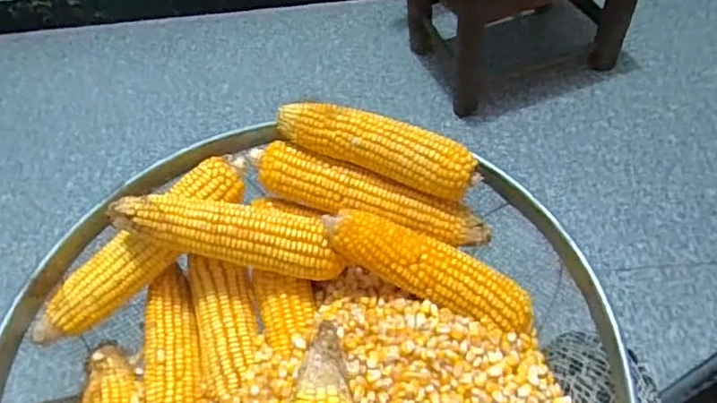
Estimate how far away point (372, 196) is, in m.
0.51
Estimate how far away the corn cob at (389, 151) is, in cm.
51.6
